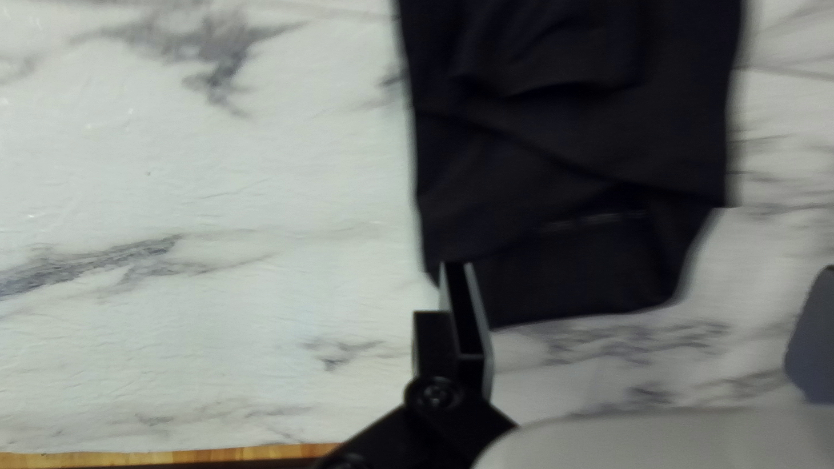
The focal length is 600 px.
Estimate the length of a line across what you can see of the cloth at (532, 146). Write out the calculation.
Physical span ≈ 17.3 cm
Endpoints: (416, 146), (726, 146)
Span in pixels = 726 - 416 = 310 px
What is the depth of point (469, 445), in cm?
9.4
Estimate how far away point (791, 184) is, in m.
0.384
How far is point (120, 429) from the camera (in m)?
0.370
